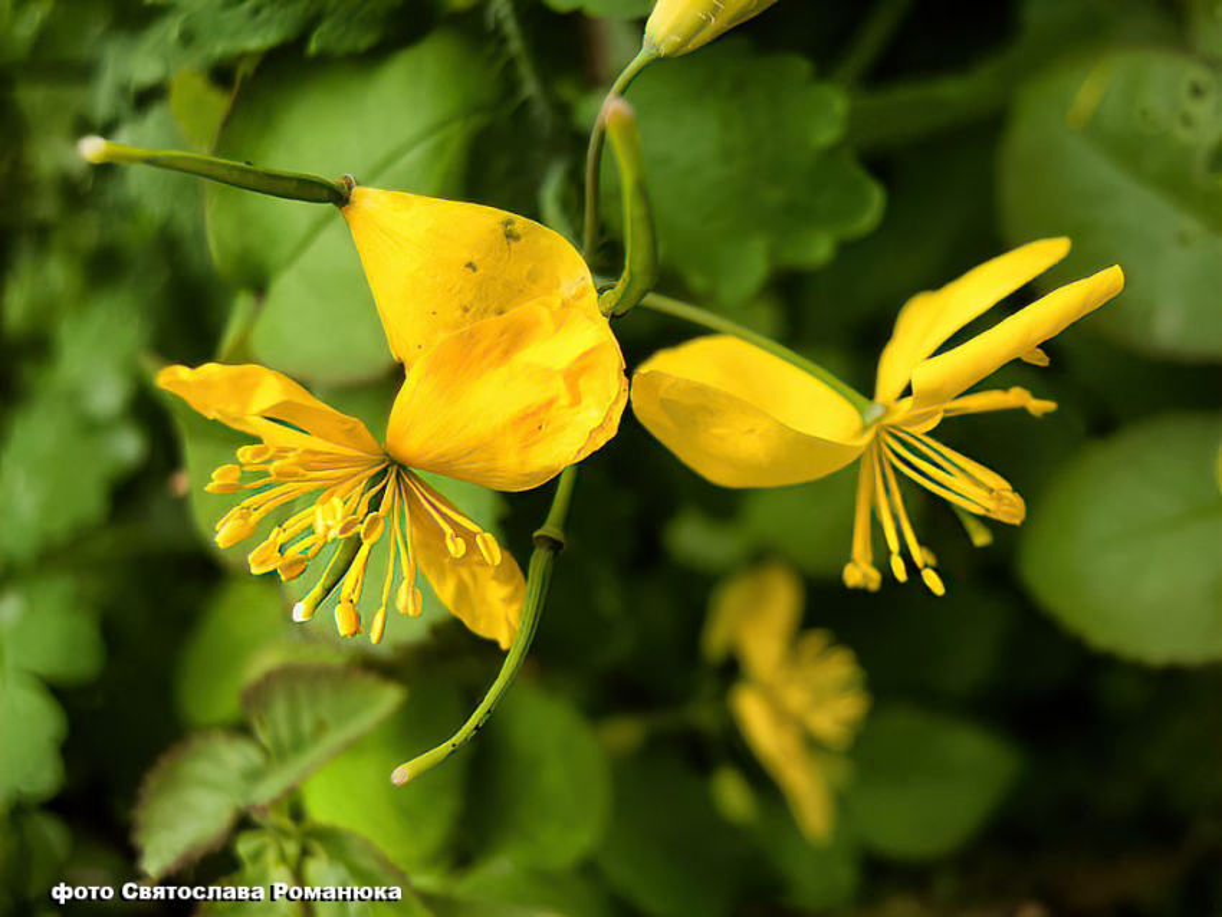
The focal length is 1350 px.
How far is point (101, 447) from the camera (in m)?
0.097
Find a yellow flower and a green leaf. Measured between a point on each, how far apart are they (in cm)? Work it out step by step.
Yellow flower: pixel (827, 429), depth ≈ 6.5 cm
Green leaf: pixel (334, 141), depth ≈ 7.4 cm
Offset across the image ≈ 3.0 cm
Depth offset = 7.4 − 6.5 = 0.9 cm
Total distance = √(offset across the image² + depth offset²) = √(3.0² + 0.9²) = 3.1 cm
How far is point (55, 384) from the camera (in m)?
0.100
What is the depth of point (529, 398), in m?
0.059
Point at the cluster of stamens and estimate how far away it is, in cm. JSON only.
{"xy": [340, 522], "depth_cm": 6.3}
